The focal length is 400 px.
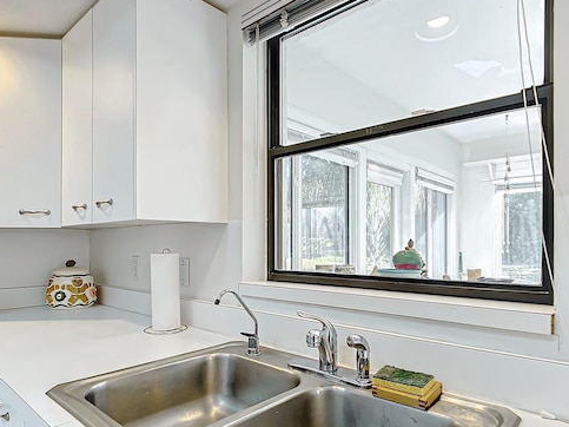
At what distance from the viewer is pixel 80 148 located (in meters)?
1.77

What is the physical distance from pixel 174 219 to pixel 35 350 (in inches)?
24.5

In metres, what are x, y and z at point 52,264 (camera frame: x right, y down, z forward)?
(-1.33, 0.30, 2.37)

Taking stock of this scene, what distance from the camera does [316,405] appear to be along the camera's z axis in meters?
0.98

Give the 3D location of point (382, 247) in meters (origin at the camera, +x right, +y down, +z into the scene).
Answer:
(0.37, 0.13, 1.48)

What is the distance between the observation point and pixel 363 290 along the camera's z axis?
4.05 feet

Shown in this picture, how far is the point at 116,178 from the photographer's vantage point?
1494mm

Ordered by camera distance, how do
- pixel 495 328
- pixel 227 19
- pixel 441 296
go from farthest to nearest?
pixel 227 19
pixel 441 296
pixel 495 328

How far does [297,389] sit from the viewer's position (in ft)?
3.24

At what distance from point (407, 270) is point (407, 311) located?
247 millimetres

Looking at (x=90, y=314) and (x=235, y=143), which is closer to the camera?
(x=235, y=143)

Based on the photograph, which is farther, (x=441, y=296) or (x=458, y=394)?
(x=441, y=296)

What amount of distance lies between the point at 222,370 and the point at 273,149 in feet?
2.82

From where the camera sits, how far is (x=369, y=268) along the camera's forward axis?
4.70 feet

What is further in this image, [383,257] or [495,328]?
[383,257]

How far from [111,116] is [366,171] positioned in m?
1.00

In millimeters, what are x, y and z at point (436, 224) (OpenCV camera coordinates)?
(515, 39, 1326)

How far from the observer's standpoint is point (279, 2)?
1.45m

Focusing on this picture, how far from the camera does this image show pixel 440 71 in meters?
1.29

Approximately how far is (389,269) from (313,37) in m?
0.96

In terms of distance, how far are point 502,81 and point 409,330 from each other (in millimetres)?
729

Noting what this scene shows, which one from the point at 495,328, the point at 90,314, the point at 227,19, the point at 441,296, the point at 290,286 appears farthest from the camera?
the point at 90,314

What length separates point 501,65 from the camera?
1113 mm
